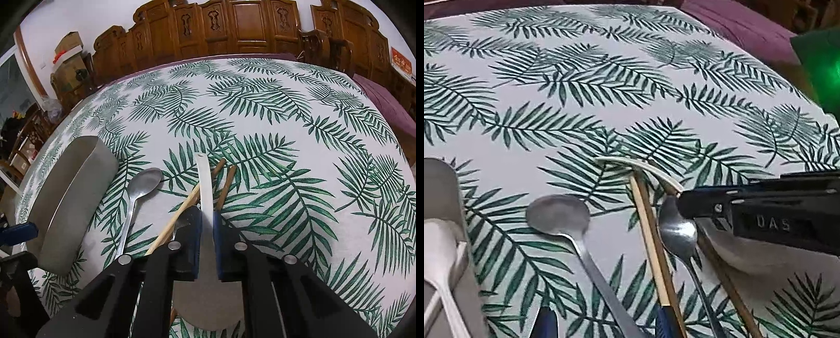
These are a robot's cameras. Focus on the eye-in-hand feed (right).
Operator: By how much does the camera's distance to pixel (800, 17) exceed its distance to pixel (471, 237)?
Robot: 1034 mm
Operator: From where this photo was taken, how far away is the purple cushion located at (739, 19)?
Robot: 1151 mm
Operator: Along the viewing direction, how far away is pixel (738, 90)?
Robot: 485 mm
Operator: How far do you reckon pixel (632, 161) is from the purple cushion located at (739, 19)?
Robot: 1028 mm
Operator: Is pixel (785, 85) in front of pixel (632, 161), as seen from the camera? Write 1 for yes and 0 for no.
Robot: 0
Operator: Tell me the distance between the camera and pixel (743, 276).
Robot: 249 mm
Operator: What's the z-distance of pixel (533, 128) from the camera?
Robot: 340 mm
Operator: Pixel (738, 90) is how far from pixel (743, 276)?
Robot: 303 mm
